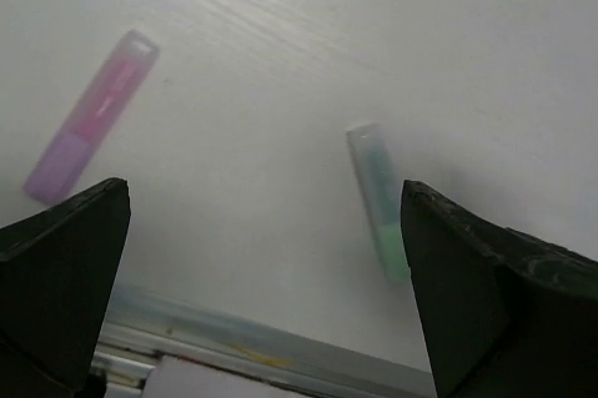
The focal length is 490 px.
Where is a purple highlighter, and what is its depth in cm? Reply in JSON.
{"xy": [102, 102], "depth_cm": 29.4}
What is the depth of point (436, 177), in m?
0.38
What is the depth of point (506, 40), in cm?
38.2
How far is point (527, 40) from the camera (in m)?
0.39
